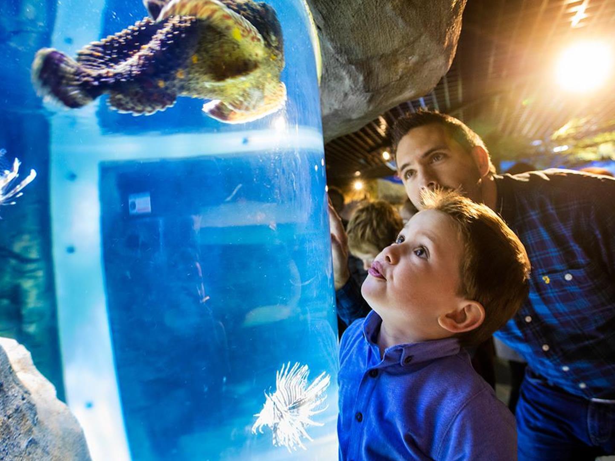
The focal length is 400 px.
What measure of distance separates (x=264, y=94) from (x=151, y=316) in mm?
392

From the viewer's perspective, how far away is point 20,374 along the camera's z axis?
46 centimetres

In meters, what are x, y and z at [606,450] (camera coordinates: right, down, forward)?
(0.89, 0.65, 1.16)

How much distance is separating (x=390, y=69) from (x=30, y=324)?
3.84 ft

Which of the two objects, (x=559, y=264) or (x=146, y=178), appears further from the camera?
(x=559, y=264)

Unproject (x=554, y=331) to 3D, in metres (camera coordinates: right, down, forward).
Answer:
(0.66, 0.27, 1.05)

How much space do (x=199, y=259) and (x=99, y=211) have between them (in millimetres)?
136

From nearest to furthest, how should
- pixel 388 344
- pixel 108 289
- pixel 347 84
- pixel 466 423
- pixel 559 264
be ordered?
1. pixel 108 289
2. pixel 466 423
3. pixel 388 344
4. pixel 559 264
5. pixel 347 84

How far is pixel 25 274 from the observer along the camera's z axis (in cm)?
46

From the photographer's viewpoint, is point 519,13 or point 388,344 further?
point 519,13

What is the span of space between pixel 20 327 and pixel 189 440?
0.81 feet

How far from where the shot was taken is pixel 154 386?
1.68ft

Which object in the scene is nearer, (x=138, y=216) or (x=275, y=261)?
(x=138, y=216)

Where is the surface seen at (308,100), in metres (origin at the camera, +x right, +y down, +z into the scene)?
(0.00, -0.25, 0.77)

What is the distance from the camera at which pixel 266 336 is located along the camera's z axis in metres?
0.60

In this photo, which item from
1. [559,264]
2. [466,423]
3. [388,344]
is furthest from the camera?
[559,264]

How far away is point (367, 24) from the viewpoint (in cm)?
109

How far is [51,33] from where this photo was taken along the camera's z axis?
0.51 meters

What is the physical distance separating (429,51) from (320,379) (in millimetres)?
971

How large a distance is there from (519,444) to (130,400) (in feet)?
4.60

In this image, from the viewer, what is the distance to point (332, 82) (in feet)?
4.63

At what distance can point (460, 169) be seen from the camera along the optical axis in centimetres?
72

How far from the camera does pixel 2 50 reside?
49cm
